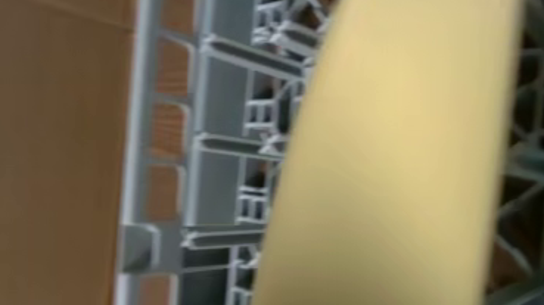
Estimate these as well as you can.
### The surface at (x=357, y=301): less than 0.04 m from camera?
no

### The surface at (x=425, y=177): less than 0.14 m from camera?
yes

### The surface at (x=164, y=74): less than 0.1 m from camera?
no

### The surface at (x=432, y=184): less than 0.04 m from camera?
no

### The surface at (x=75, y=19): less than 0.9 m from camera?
yes

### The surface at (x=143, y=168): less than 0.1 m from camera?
no

